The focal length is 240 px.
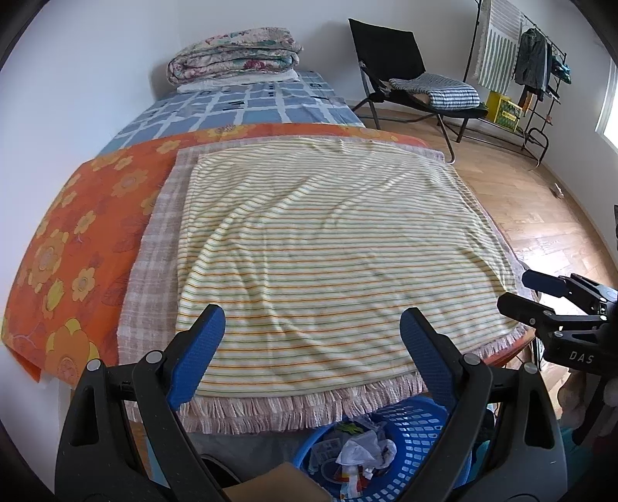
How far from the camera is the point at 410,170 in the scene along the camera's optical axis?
0.464 metres

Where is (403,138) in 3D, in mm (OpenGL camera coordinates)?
(282, 320, -636)

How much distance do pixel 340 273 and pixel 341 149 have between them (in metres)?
0.310

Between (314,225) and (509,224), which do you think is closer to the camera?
(314,225)

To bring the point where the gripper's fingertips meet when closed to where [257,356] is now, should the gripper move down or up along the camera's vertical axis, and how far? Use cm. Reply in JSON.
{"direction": "down", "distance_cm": 8.1}

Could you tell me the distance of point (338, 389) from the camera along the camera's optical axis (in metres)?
0.206

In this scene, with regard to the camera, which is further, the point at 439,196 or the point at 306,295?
the point at 439,196

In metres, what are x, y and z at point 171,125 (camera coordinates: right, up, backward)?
(-0.499, 0.423, -0.670)

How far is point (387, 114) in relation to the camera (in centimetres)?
164.2

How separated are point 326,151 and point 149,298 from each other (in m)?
0.425

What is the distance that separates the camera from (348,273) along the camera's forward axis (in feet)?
0.953

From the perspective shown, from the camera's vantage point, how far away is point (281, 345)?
9.05 inches

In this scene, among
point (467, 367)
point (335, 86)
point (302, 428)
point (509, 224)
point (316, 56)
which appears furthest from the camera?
point (335, 86)

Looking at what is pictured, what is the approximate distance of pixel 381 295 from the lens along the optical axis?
274 millimetres

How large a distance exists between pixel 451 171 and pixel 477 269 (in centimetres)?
31.0

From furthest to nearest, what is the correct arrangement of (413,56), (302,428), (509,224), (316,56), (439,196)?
(316,56) > (413,56) > (509,224) > (439,196) > (302,428)

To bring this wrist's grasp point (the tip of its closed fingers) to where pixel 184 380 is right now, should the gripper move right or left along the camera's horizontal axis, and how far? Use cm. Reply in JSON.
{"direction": "left", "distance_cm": 4.6}

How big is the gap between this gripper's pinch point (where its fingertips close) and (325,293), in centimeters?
14.3

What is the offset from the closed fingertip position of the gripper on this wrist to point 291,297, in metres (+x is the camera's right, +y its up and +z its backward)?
(-0.021, -0.026, -0.134)

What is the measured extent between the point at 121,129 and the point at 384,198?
1120mm

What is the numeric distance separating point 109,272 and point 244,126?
49.7cm

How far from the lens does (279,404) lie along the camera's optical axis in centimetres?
19.2

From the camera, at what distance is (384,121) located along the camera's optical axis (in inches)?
60.43

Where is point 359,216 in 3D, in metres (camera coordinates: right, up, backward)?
(0.074, 0.042, -0.356)

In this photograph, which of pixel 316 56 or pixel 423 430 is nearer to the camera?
pixel 423 430

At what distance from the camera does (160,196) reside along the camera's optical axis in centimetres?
36.0

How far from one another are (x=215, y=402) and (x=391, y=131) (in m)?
1.677
